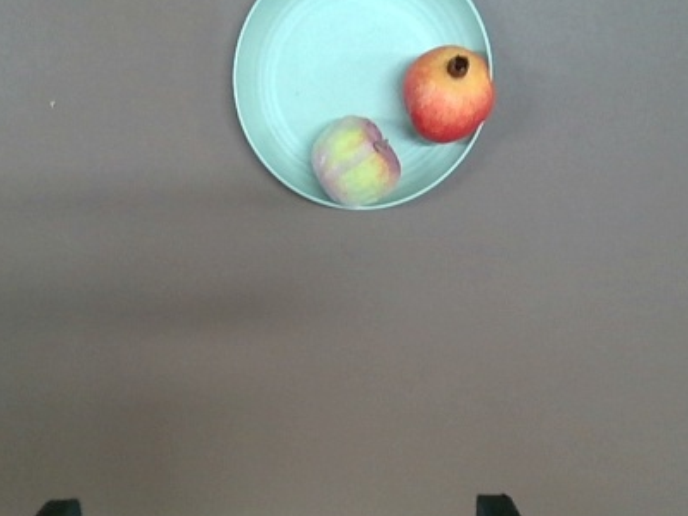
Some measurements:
how far away is the spot at pixel (480, 43) from the camera in this shot
Use a full sentence. -> From where the picture was taken, the spot at pixel (480, 43) is about 576mm away.
Compared with the pomegranate located at (449, 92), is the spot at pixel (578, 329) farther from the camera? -> yes
Next, the distance between the pomegranate located at (449, 92) and the spot at pixel (480, 43). Use a full sentence. -> The pomegranate located at (449, 92) and the spot at pixel (480, 43) are 80mm apart.
Estimate the camera's range to the spot at pixel (200, 277). Use a full sentence. -> The spot at pixel (200, 277) lies at roughly 647mm from the camera.
Who's closer to the camera, the spot at pixel (181, 485) or the spot at pixel (107, 26)? Use a full sentence. -> Between the spot at pixel (181, 485) and the spot at pixel (107, 26), the one more in the foreground is the spot at pixel (107, 26).
Estimate the camera's range to the spot at pixel (375, 215). Use a full sentence. -> The image puts the spot at pixel (375, 215) at a depth of 633mm.
Does the spot at pixel (633, 508) fall at a range of less than 1700mm from the camera? -> yes
how far the spot at pixel (375, 215) from the spot at pixel (200, 277)
Use a full sentence. -> The straight-line distance between the spot at pixel (375, 215) and the spot at pixel (200, 277) is 181mm.
